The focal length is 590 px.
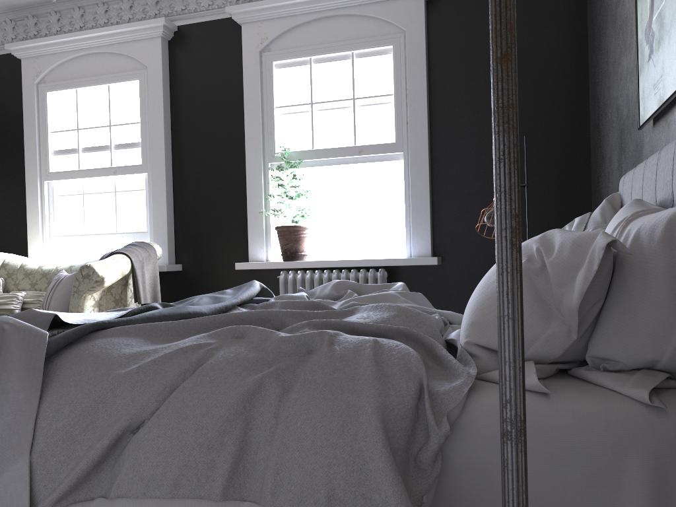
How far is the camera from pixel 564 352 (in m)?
1.59

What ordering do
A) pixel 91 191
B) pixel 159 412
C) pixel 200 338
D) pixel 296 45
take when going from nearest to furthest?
pixel 159 412 < pixel 200 338 < pixel 296 45 < pixel 91 191

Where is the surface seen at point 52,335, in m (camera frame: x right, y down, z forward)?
(-0.99, 0.25, 2.03)

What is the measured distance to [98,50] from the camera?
6393mm

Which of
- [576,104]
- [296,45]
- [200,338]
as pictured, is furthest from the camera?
[296,45]

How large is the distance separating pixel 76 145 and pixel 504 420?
6772 mm

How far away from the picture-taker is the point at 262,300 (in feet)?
10.1

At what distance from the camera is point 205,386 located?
1.62 m

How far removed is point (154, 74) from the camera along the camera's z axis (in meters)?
6.20

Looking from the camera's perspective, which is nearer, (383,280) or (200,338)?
(200,338)

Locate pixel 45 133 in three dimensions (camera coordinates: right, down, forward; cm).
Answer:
(-332, -150, 665)

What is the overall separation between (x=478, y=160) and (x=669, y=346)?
4.15 m

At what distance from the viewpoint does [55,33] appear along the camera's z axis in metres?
6.69

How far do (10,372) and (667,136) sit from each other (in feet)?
8.91

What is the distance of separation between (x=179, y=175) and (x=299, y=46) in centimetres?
185

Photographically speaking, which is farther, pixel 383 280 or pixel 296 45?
pixel 296 45

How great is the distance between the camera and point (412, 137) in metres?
5.42

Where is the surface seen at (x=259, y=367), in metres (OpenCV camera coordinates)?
(-0.22, 0.29, 1.67)

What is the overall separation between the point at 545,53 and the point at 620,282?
4288mm

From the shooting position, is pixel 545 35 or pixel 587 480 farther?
pixel 545 35

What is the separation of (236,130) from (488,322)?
194 inches

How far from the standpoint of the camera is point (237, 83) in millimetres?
6068

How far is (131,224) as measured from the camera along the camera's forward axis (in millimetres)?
6441
